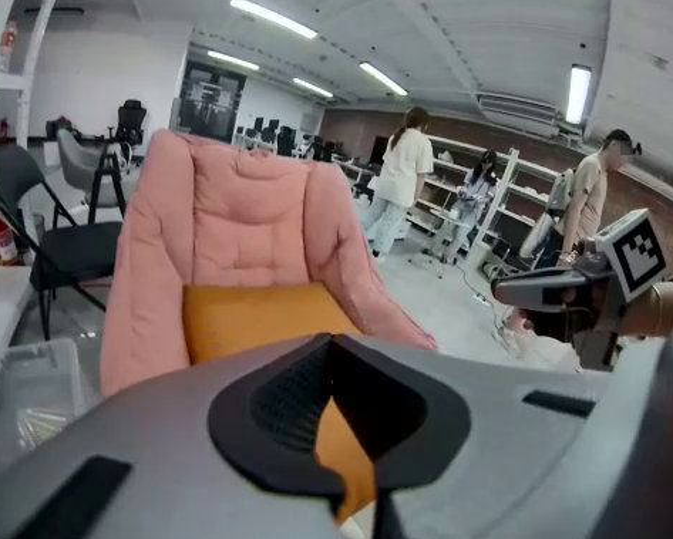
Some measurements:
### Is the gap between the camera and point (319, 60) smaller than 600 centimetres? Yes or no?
Yes.

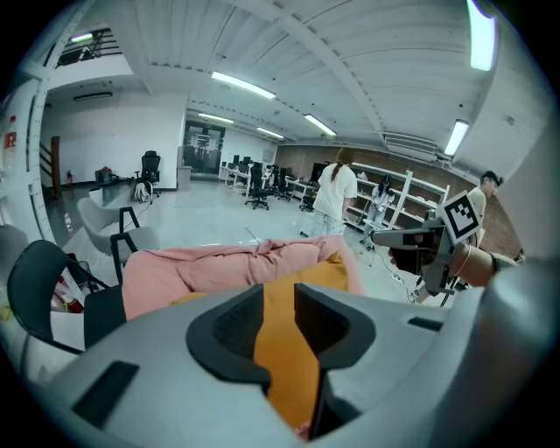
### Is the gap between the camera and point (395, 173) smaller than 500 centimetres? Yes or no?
Yes.

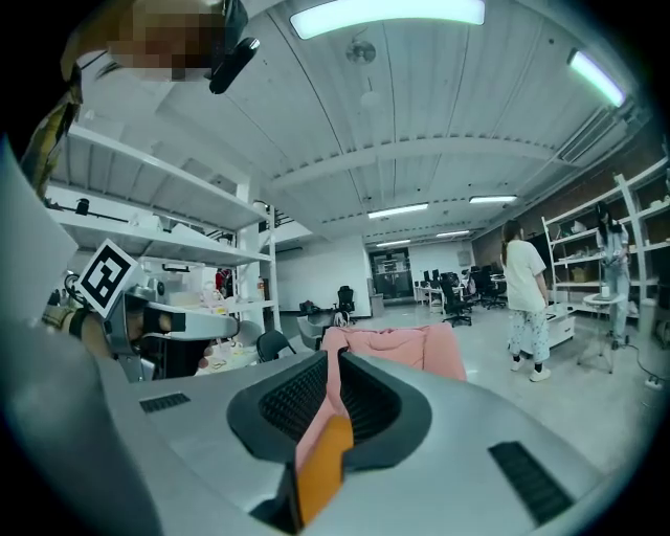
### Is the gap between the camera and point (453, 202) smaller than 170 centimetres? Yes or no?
No.

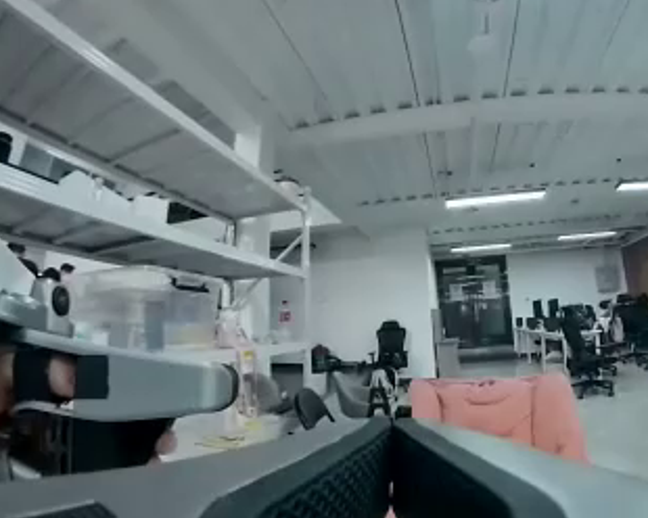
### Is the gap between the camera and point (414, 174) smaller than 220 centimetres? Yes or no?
No.

